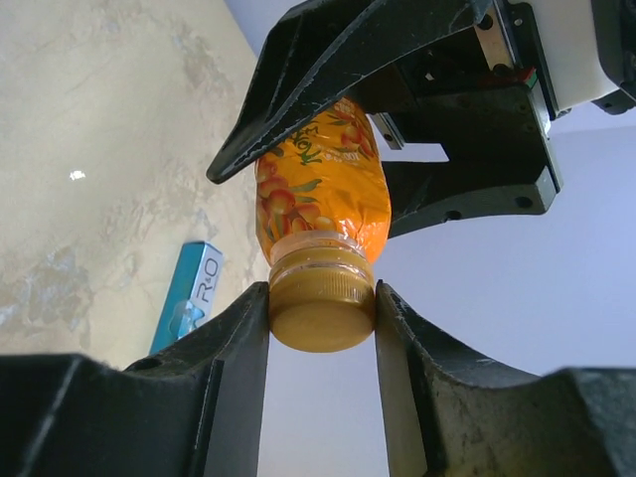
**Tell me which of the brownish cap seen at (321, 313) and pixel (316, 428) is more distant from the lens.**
pixel (316, 428)

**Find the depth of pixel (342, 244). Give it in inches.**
6 in

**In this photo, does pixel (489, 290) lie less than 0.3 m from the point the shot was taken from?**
no

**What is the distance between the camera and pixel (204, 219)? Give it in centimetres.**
61 cm

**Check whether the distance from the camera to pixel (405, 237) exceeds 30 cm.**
yes

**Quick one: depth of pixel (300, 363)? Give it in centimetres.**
74 cm

